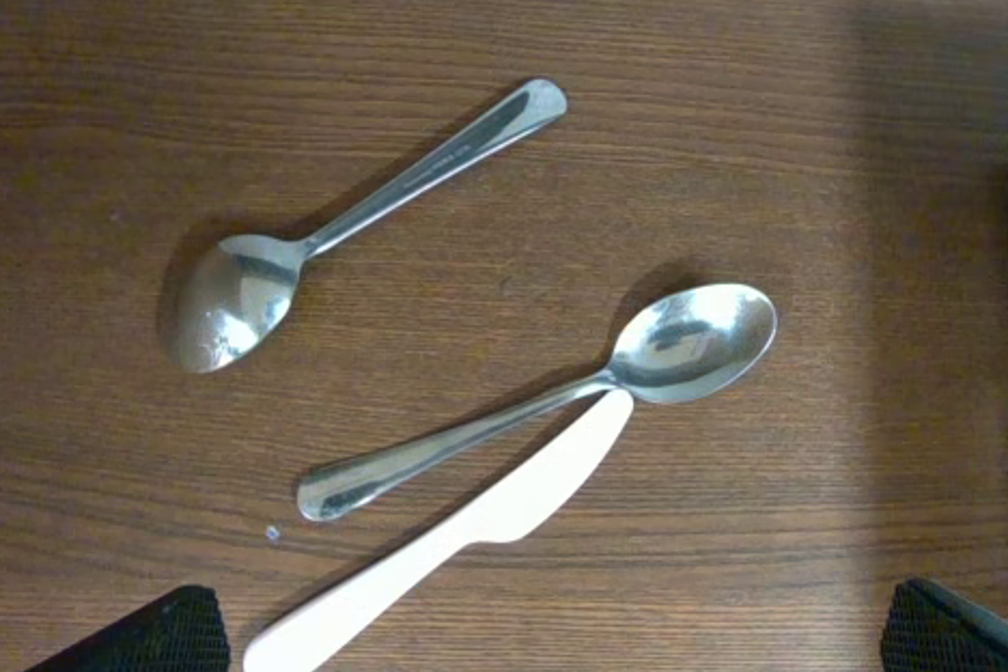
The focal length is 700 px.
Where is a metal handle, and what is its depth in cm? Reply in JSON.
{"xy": [530, 106], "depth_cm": 28.7}
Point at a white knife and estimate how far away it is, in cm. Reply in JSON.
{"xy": [302, 640], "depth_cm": 25.9}
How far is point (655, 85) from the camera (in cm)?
29.4
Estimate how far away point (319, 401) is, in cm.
27.1
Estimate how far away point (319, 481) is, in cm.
26.6
